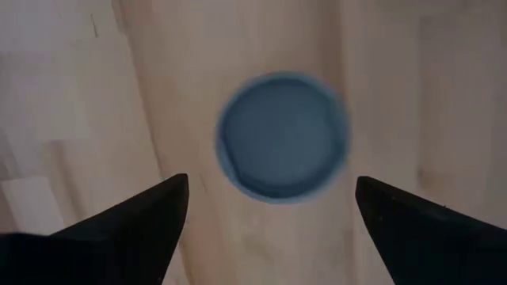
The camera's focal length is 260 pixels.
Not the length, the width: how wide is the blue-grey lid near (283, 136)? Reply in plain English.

To fit around the blue-grey lid near (283, 136), the fingers should spread 9.4 cm.

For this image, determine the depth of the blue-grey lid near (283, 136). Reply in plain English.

The camera is separated from the blue-grey lid near (283, 136) by 18.1 cm.

